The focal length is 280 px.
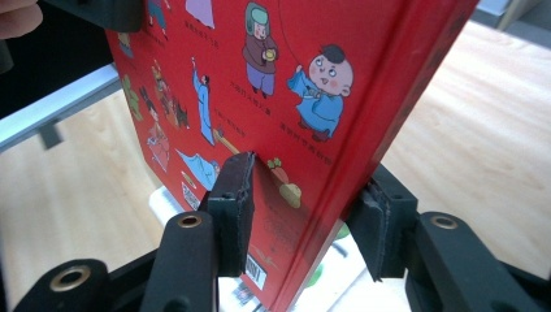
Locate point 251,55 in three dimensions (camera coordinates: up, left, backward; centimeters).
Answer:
(2.7, 0.6, -7.5)

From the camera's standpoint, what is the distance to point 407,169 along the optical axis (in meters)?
0.264

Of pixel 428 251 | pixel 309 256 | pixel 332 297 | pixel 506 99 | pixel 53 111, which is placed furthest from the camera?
pixel 53 111

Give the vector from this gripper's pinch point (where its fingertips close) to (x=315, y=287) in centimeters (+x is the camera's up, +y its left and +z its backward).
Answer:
(-9.4, -2.3, -10.6)

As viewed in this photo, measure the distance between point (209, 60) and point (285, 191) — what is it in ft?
0.162

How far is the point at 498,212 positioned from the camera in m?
0.233

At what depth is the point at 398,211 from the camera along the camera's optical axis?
68mm

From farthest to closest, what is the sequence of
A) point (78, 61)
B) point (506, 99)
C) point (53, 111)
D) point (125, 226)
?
1. point (53, 111)
2. point (78, 61)
3. point (506, 99)
4. point (125, 226)

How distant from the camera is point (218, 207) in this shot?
69mm

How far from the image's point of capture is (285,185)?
3.52 inches

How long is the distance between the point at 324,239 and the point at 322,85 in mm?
50

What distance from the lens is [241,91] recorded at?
8.6cm

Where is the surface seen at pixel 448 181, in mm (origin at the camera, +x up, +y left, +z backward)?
(-22, -158, -253)

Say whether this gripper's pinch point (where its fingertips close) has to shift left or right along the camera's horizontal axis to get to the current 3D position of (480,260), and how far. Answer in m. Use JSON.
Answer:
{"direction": "right", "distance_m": 0.031}

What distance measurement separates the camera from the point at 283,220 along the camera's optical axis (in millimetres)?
98

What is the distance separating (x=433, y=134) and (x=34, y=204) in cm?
41.9

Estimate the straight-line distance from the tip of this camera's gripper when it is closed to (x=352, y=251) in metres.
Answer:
0.146

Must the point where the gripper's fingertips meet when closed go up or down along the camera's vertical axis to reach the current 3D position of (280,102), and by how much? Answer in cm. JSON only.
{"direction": "up", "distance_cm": 2.3}

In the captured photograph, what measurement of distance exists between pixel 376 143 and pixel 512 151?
11.19 inches

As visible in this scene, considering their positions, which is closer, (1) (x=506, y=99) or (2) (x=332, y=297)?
(2) (x=332, y=297)

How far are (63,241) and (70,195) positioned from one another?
0.051 m

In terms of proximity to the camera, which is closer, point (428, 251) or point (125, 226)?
point (428, 251)

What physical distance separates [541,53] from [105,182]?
51.4 cm

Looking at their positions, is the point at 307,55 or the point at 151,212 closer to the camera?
the point at 307,55

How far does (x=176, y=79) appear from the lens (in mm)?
127

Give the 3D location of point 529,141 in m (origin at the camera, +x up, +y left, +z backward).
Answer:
(0.015, -0.243, -0.266)

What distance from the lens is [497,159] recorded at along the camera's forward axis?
0.851ft
